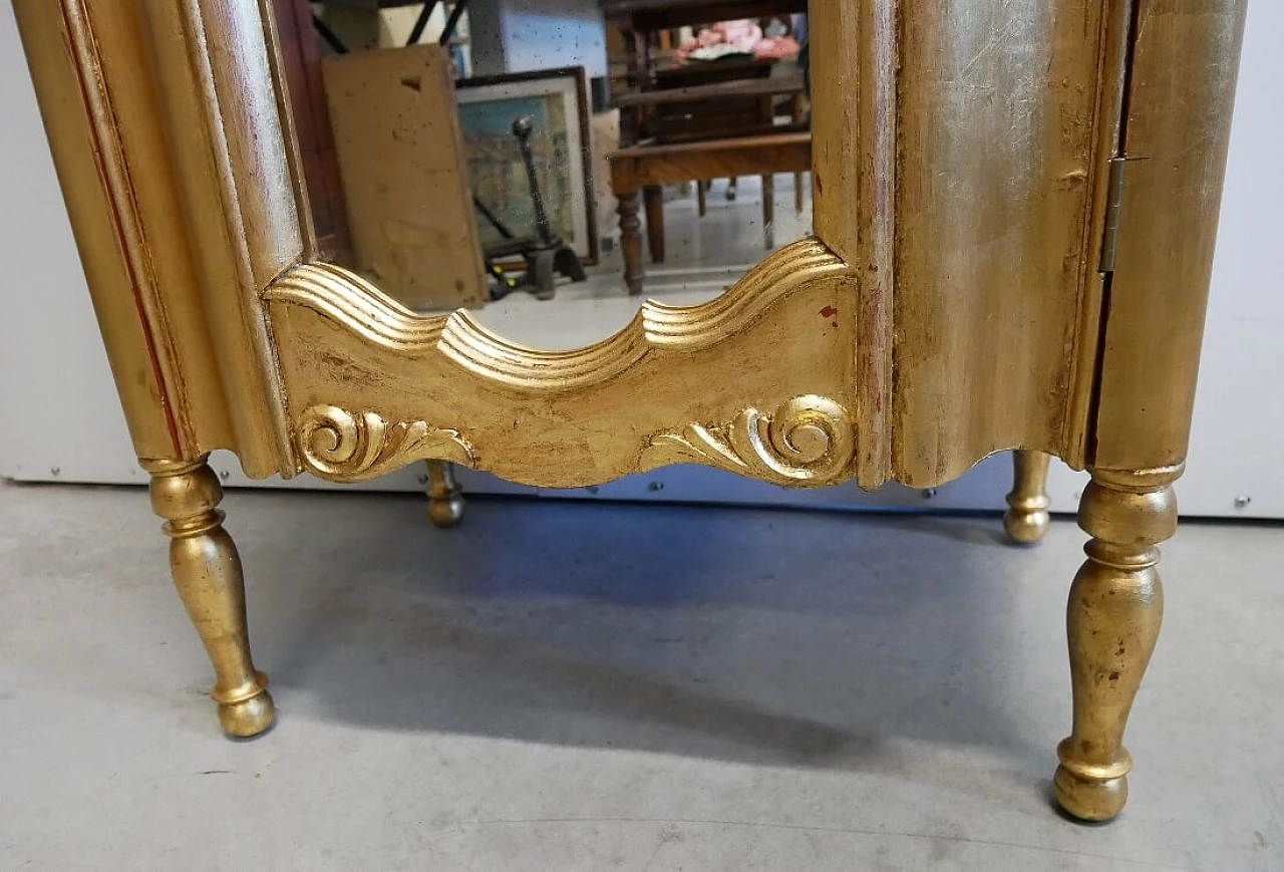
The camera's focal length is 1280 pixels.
Q: Across, is the bulbous leg foot at pixel <1112, 632> bigger than 3 cm?
[A] Yes [B] No
A: A
Q: Give the true size of the wavy carved molding at pixel <579, 389> along its longest axis.
[A] 60.4 cm [B] 19.4 cm [C] 34.3 cm [D] 106.5 cm
A: C
Q: Give an estimate of the overall length of the bulbous leg foot at pixel <1112, 632>.
[A] 10.2 cm [B] 20.5 cm [C] 5.1 cm
A: B
Q: how long is the thing, the scroll carving at pixel <768, 444>
[A] 6.1 cm [B] 12.4 cm [C] 1.5 cm [D] 3.0 cm
A: B
Q: Quick one: depth of the bulbous leg foot at pixel <1112, 632>?
[A] 152.6 cm [B] 74.9 cm
A: B
